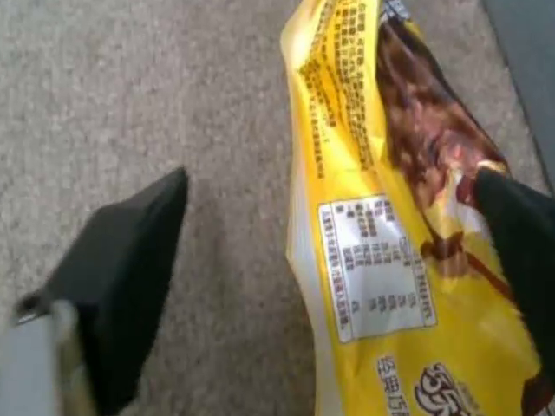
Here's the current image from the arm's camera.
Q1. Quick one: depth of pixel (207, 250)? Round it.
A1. About 0.13 m.

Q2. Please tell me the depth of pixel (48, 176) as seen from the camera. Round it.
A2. About 0.13 m.

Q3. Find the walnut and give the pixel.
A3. No walnut in view.

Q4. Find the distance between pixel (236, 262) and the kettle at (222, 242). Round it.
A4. Not found.

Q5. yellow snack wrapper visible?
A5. Yes.

